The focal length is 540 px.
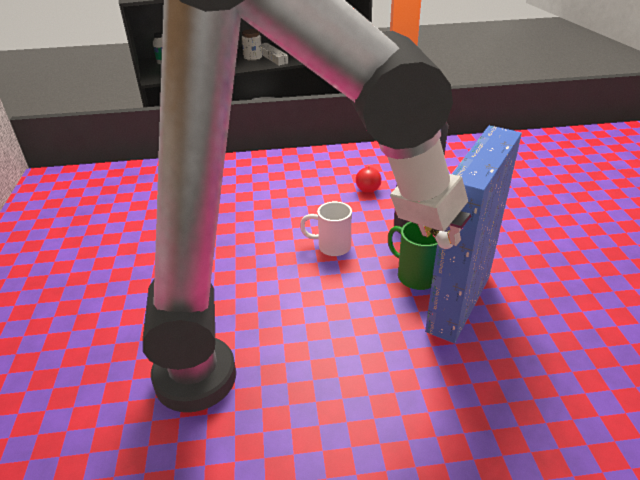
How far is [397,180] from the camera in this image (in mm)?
670

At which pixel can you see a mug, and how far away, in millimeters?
[331, 230], 1040 millimeters

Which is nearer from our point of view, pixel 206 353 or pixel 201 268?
pixel 201 268

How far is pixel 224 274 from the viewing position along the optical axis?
3.417ft

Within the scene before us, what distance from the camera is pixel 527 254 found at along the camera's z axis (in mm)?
1068

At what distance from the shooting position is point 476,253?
807mm

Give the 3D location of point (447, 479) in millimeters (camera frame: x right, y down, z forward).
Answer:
(167, 314, 708)

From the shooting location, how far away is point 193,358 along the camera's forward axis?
741 millimetres

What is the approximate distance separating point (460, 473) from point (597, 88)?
122.7cm

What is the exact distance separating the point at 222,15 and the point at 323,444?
0.561 metres

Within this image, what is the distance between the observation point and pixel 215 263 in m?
1.068

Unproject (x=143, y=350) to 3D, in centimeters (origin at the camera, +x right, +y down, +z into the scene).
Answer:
(-23.4, 14.6, 71.6)

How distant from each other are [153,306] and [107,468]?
22.9 cm

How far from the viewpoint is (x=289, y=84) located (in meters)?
2.440

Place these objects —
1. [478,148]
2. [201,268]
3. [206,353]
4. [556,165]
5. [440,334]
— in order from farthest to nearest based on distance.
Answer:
[556,165]
[440,334]
[478,148]
[206,353]
[201,268]

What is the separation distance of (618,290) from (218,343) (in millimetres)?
718

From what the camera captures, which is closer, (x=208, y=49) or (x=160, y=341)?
(x=208, y=49)

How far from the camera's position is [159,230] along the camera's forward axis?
0.649 meters
